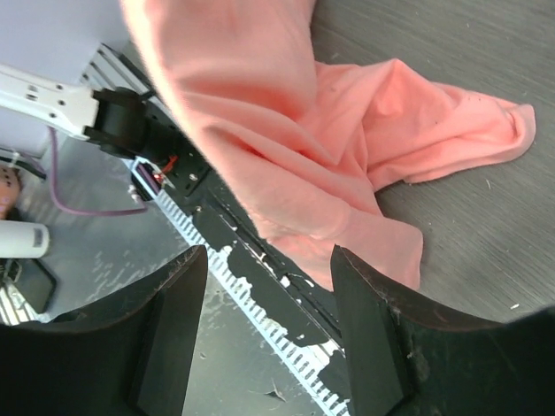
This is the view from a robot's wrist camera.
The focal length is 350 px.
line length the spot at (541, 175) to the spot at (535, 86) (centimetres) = 9.3
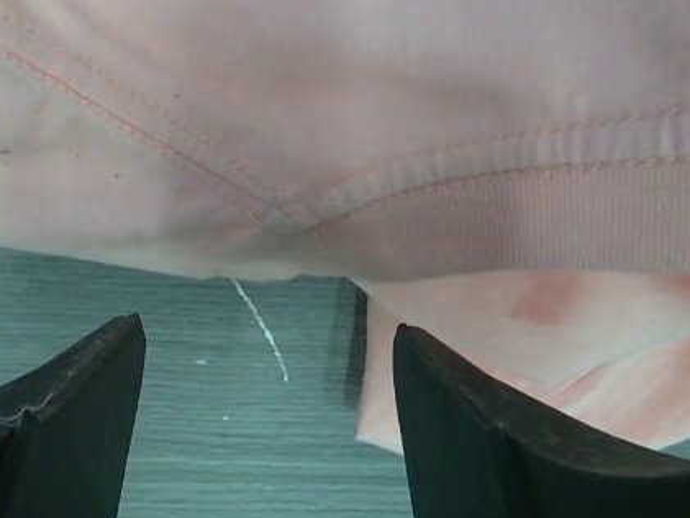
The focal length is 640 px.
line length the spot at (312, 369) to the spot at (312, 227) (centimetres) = 10.1
